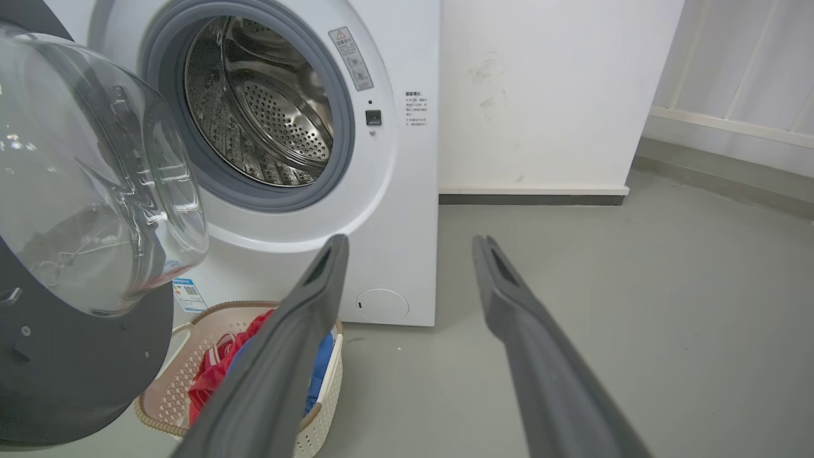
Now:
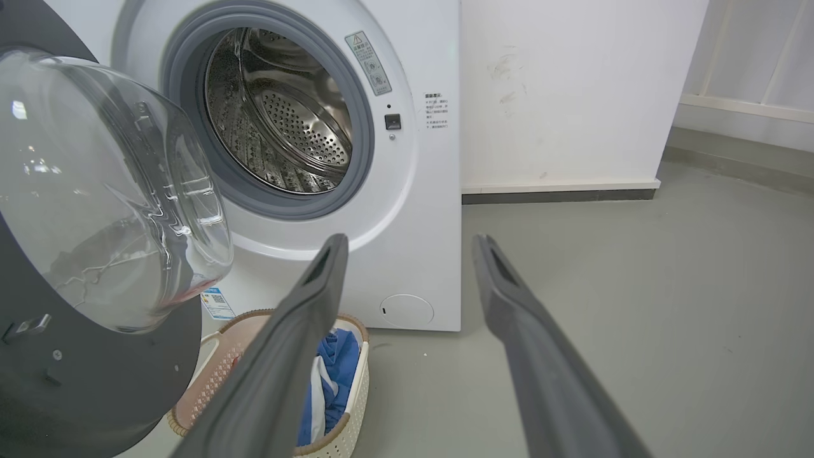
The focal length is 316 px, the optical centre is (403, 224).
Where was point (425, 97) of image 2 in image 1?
[405, 94]
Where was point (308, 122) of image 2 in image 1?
[289, 115]
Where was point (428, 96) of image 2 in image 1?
[408, 94]
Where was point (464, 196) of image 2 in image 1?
[441, 195]
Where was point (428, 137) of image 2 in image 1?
[407, 134]
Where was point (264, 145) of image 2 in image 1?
[243, 137]
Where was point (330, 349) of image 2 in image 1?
hidden
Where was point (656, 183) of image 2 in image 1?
[625, 190]
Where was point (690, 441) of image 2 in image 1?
[647, 432]
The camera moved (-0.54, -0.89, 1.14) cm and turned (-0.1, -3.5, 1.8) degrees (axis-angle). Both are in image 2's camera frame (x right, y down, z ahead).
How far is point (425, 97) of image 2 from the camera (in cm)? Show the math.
Match in image 1: (405, 94)
Lens distortion: small
Without the rotation = (405, 94) rotated by (0.1, 3.5, -1.8) degrees = (420, 93)
Disparity in x = 420 - 425 = -5 px, too small to triangulate
Depth by eye ≈ 41.7 cm
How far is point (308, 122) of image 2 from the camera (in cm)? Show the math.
Match in image 1: (289, 115)
Lens distortion: small
Without the rotation = (289, 115) rotated by (0.1, 3.5, -1.8) degrees = (307, 120)
Disparity in y = 120 - 122 = -2 px, too small to triangulate
Depth by eye ≈ 86.8 cm
